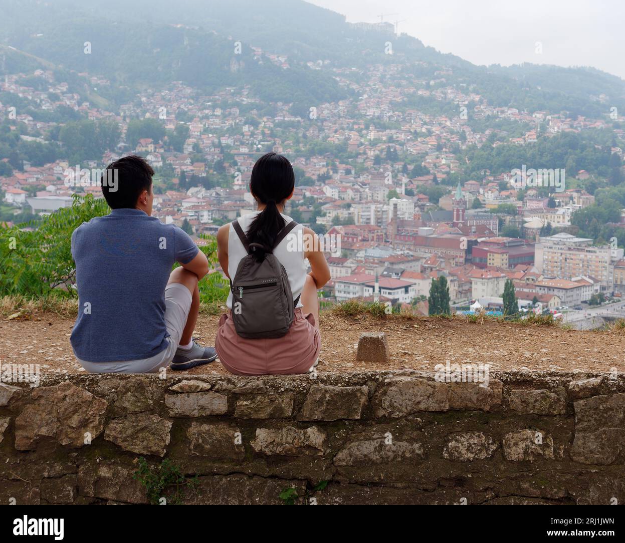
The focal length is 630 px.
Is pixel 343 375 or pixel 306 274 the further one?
pixel 306 274

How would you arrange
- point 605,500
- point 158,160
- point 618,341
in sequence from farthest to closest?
point 158,160 > point 618,341 > point 605,500

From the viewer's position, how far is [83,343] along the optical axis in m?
2.27

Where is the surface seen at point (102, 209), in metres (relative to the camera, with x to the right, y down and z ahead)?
(-2.14, -0.63, 6.48)

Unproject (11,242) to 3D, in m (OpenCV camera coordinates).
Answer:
(-2.84, -0.28, 5.98)

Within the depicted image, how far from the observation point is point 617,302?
63.4ft

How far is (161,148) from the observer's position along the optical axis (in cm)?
4711

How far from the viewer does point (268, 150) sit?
48.0 m

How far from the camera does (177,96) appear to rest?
63.2 m

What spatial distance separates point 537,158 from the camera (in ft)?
150

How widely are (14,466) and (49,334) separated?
7.10 feet

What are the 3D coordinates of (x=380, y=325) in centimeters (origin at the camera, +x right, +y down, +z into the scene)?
(49, 39, 456)

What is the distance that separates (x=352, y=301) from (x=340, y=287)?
13876mm

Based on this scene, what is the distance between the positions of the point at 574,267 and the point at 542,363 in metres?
23.9

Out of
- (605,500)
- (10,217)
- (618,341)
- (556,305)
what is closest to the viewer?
(605,500)

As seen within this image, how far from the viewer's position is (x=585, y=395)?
6.79ft

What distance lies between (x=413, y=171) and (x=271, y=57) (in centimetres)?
2906

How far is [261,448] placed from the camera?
2065 mm

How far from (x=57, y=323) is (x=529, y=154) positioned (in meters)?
46.2

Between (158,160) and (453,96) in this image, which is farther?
(453,96)

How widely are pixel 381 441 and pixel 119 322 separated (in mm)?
1007

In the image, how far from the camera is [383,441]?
6.75 ft

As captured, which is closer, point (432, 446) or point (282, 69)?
point (432, 446)
